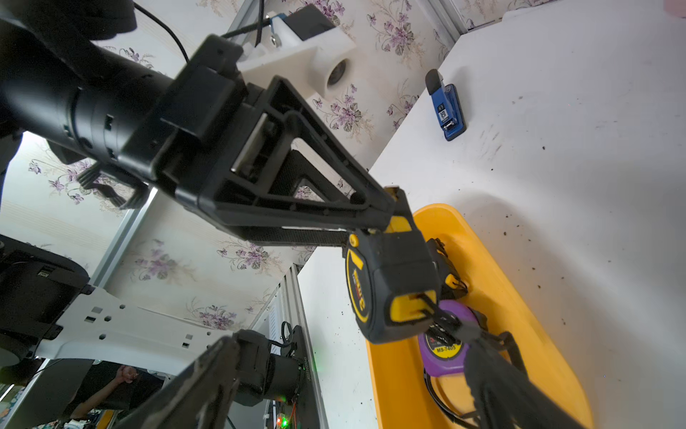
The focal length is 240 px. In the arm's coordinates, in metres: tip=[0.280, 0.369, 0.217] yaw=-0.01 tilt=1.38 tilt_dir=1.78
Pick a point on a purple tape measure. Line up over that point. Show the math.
Purple tape measure: pixel (441, 358)
Spot straight below the gripper: (541, 421)
Gap right in the image ~ -0.053 m
Gap up in the image ~ 0.047 m
Image right, in the arm's axes = (cos(yaw), sin(yaw)) = (cos(-0.01), sin(-0.01)) = (1.000, -0.010)
Image up, in the arm's axes = (-sin(yaw), cos(yaw)) = (0.010, 1.000)
Move = gap right * image right + gap up * image up = -0.053 * (1.000, -0.010) + 0.047 * (0.010, 1.000) = (-0.053, 0.048) m
Target = tip + move = (0.280, 0.369) + (-0.053, 0.048) = (0.227, 0.417) m
Length of the move = sqrt((-0.053)**2 + 0.048**2) = 0.072 m
Lined up to begin with (within 0.02 m)? 0.072 >= 0.02, so no
